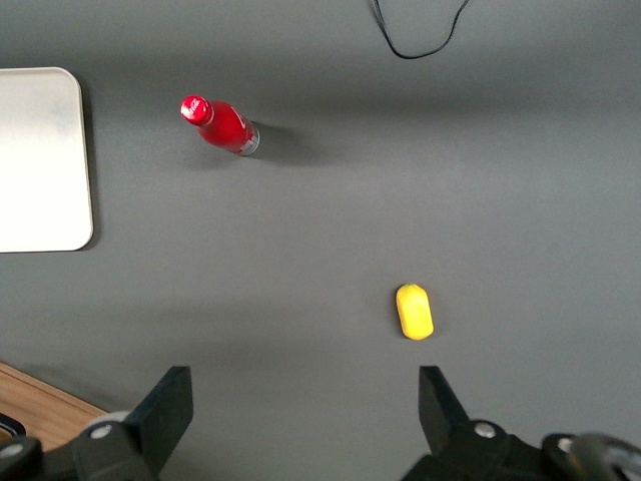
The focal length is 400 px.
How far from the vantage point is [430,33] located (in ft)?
1.81

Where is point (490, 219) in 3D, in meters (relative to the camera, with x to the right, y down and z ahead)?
(0.240, -0.026, 0.584)

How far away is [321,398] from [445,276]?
270mm

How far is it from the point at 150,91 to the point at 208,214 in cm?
18.9

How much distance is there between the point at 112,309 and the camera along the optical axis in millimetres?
600

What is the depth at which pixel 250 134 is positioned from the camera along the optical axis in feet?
1.67

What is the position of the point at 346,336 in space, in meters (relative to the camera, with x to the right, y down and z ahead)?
(0.030, 0.150, 0.605)

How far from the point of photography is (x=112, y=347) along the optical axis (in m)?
0.61

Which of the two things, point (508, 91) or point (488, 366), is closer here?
point (508, 91)

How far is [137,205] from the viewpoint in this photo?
57.9 centimetres

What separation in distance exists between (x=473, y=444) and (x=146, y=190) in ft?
1.89

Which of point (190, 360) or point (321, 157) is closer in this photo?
point (321, 157)

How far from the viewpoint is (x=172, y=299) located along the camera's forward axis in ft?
1.96

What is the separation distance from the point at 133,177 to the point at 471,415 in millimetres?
650

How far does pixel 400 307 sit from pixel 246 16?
45.6 centimetres

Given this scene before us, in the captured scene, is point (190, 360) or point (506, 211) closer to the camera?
point (506, 211)

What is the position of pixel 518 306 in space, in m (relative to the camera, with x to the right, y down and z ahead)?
(0.288, 0.103, 0.600)

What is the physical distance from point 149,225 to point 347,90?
345 millimetres

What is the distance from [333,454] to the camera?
0.63 m

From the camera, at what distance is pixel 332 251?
589 mm

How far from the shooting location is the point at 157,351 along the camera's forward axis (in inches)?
24.03
